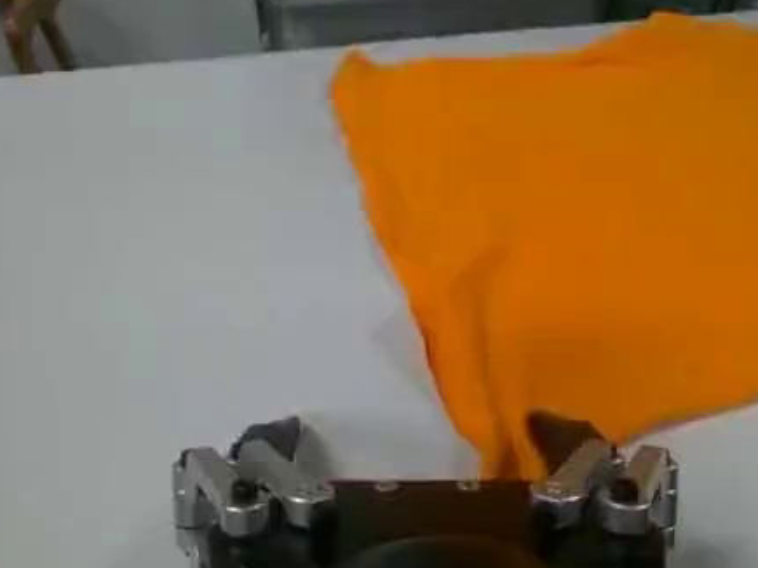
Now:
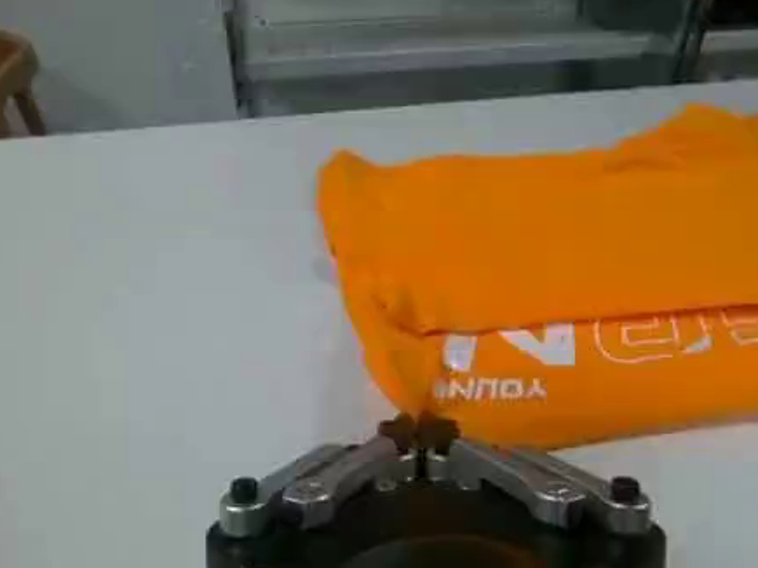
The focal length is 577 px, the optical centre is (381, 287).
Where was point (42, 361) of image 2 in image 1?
[84, 288]
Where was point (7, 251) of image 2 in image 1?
[46, 186]
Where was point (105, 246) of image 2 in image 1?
[135, 182]
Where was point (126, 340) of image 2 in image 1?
[157, 270]
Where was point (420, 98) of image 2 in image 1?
[449, 24]
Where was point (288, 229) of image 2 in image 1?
[305, 166]
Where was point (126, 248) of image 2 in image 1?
[154, 184]
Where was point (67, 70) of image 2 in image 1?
out of view
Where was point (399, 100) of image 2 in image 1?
[427, 26]
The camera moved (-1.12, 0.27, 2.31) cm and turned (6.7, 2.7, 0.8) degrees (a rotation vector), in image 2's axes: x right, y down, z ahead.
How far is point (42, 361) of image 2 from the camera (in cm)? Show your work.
In image 1: (84, 288)
Lens distortion: small
Without the rotation = (84, 288) rotated by (-6.7, -2.7, -0.8) degrees = (47, 361)
Parallax in x = 47 - 42 = 5 px, too small to triangulate
Depth by eye ≈ 27.8 cm
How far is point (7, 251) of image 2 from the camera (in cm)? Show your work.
In image 1: (46, 186)
Lens distortion: small
Without the rotation = (46, 186) rotated by (-6.7, -2.7, -0.8) degrees = (12, 257)
Parallax in y = 257 - 251 = 6 px, too small to triangulate
Depth by eye ≈ 37.2 cm
